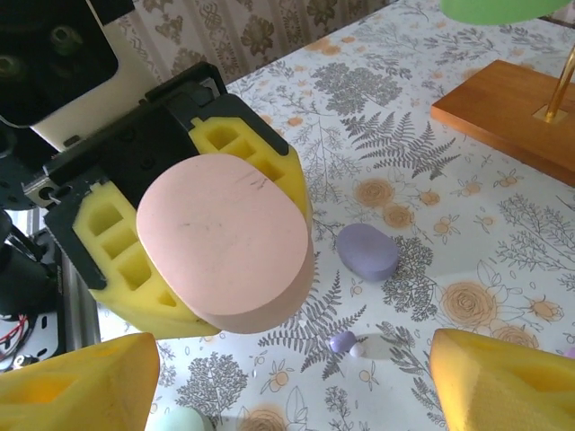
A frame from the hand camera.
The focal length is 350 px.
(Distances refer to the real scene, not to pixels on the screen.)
Straight-line distance, the spot at pixel [205, 229] to the spot at pixel [360, 289]: 25 cm.
Along the camera's viewing axis, the spot at pixel [226, 38] is 63 cm out.
Comparing how far the pale pink oval case @ [225, 215] and the spot at pixel [250, 103] are from the camera, the farther is the spot at pixel [250, 103].
